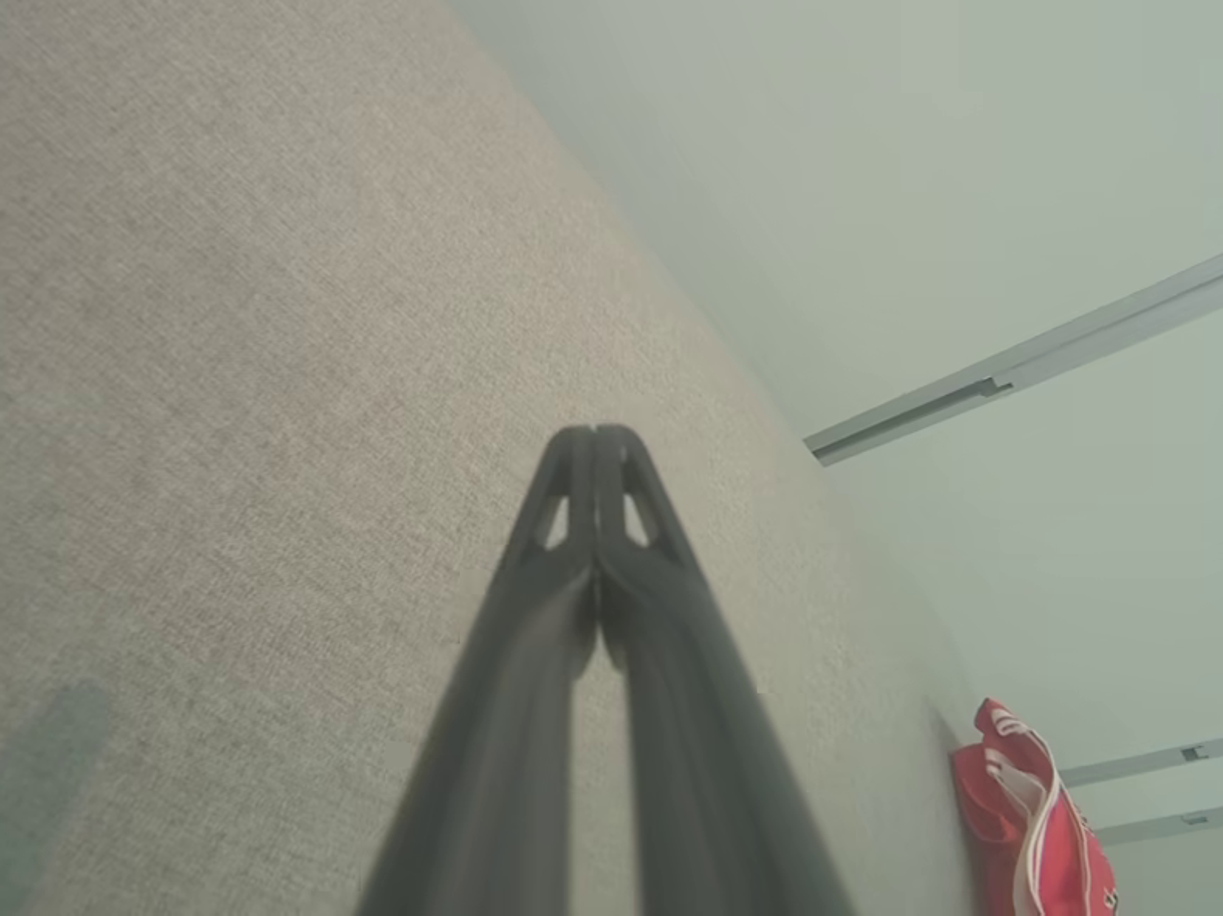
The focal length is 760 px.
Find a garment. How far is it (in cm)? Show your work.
Pixel: (1036, 816)
Endpoints: (966, 829), (1072, 801)
Size in pixels = √((1072 - 966)² + (829 - 801)²) = 110 px
Actual size ≈ 7.0 cm
Distance from the camera = focal length · actual size / size in pixels = 760 · 7.0 / 110 = 48.4 cm
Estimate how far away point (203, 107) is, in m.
0.23
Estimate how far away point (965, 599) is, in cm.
117.4
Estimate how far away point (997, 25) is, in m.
0.68
